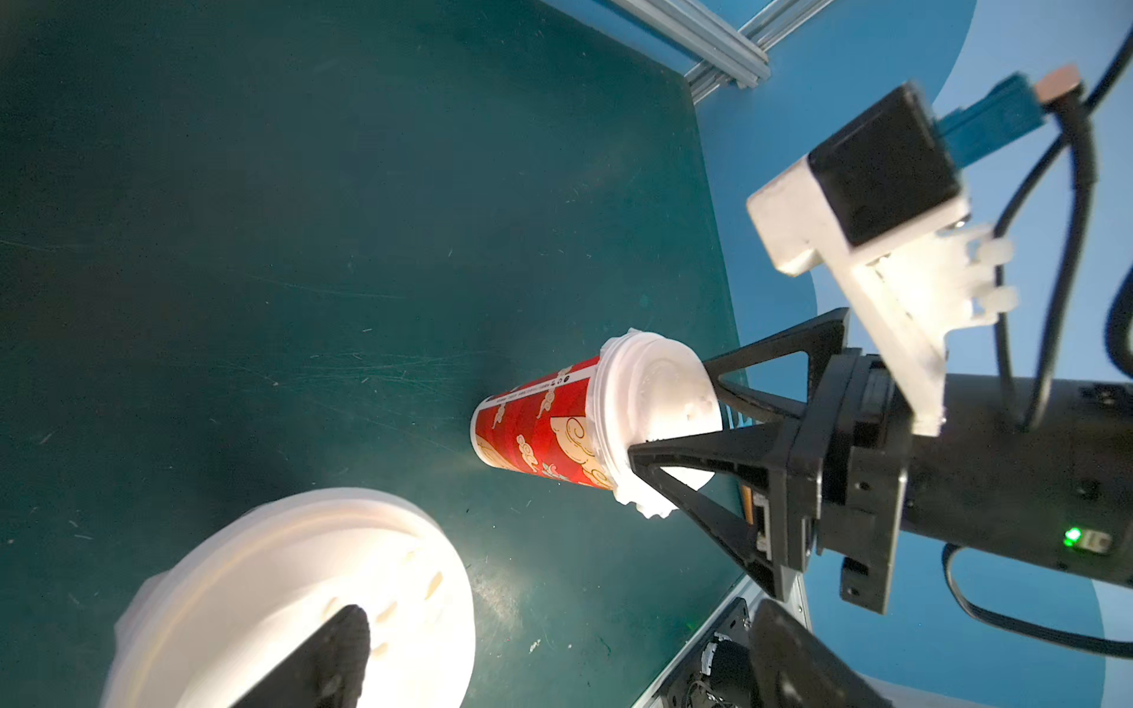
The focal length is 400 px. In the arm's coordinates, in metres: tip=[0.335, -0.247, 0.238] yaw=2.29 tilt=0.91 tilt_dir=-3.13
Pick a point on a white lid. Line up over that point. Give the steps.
White lid: pixel (651, 396)
Spot straight below the gripper: (461, 563)
Error right in the picture ~ 0.096 m
Error up in the picture ~ 0.060 m
Picture right, in the arm's axes = (cos(yaw), sin(yaw)) = (cos(2.29), sin(2.29)) = (-0.659, 0.752)
Picture up, in the arm's axes = (-sin(yaw), cos(yaw)) = (-0.752, -0.659)
Move = error right * picture right + error up * picture up = 0.096 * (-0.659, 0.752) + 0.060 * (-0.752, -0.659) = (-0.108, 0.033) m
Target = tip + move = (0.335, -0.247) + (-0.108, 0.033) = (0.227, -0.214) m
Length of the move = sqrt((-0.108)**2 + 0.033**2) = 0.113 m
Lined up before moving (within 0.02 m)? 0.113 >= 0.02, so no
